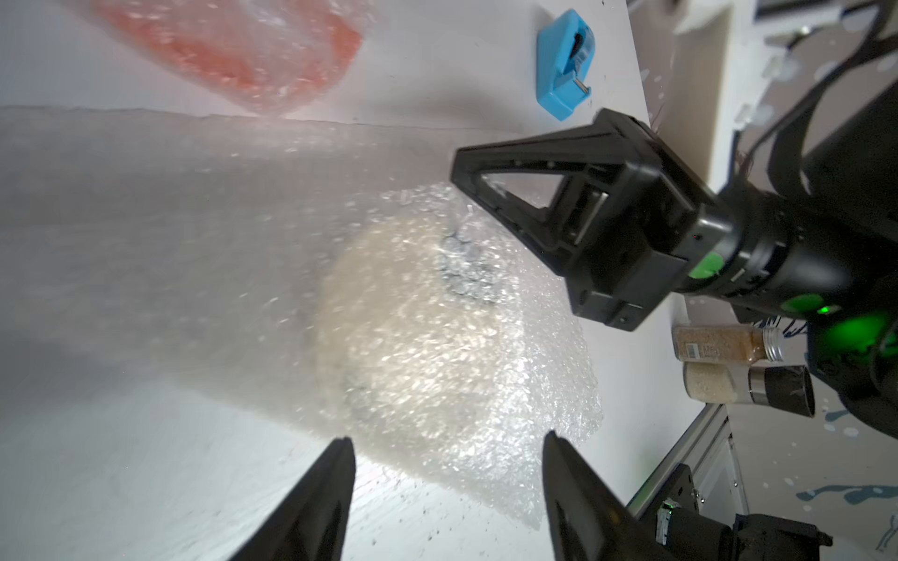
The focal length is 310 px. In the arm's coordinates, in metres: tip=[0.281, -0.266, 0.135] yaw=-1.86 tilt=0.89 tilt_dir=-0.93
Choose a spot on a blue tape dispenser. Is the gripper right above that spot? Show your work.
Blue tape dispenser: at (566, 41)
Spot straight below the gripper: (329, 400)
Error right in the image ≈ 0.220 m
Error up in the image ≈ 0.339 m
Image right, in the arm's axes = (cos(yaw), sin(yaw)) = (cos(-1.86), sin(-1.86)) = (-0.285, -0.958)
Image up, in the arm's axes = (-sin(yaw), cos(yaw)) = (0.958, -0.285)
Move = error right · image right + error up · image up = 0.220 · (-0.285, -0.958) + 0.339 · (0.958, -0.285) = (0.262, -0.307) m
Target = tip + move = (0.281, -0.266) + (0.262, -0.307) = (0.543, -0.573) m
Length of the move = √(0.262² + (-0.307)²) = 0.404 m
Lined up (within 0.02 m)? 0.404 ≥ 0.02, so no
